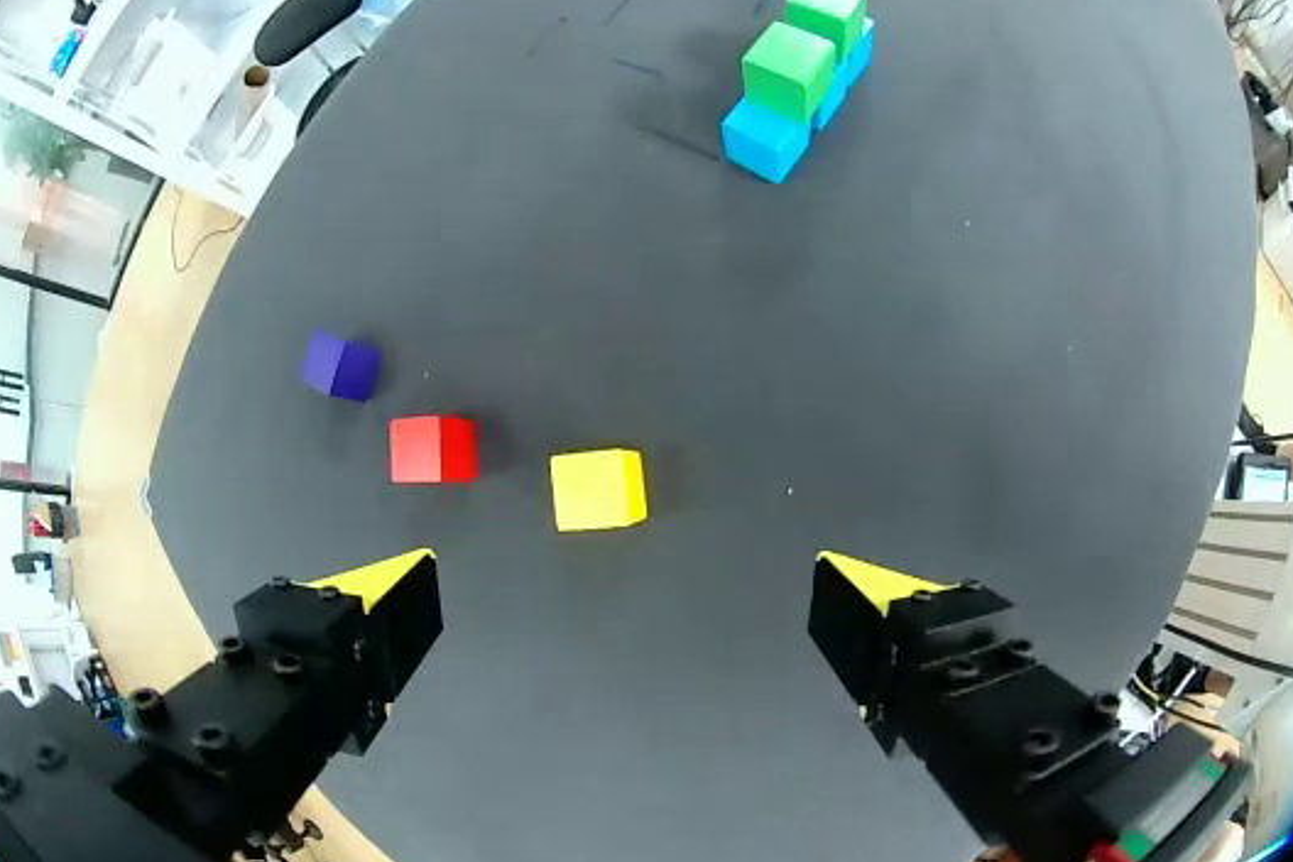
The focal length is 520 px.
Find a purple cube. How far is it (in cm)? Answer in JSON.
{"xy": [336, 363], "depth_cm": 24.2}
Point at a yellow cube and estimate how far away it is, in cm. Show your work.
Position in the image: (598, 490)
Edge pixels: (595, 452), (603, 530)
Apparent size = sqrt((603 - 595)**2 + (530 - 452)**2) = 78 px
Real size ~ 3.0 cm
Depth = focal length * real size / apparent size = 520 * 3.0 / 78 = 20.0 cm
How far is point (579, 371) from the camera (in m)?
0.236
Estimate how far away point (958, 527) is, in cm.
17.8
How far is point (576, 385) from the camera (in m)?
0.235
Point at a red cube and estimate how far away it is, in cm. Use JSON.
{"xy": [429, 449], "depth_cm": 21.7}
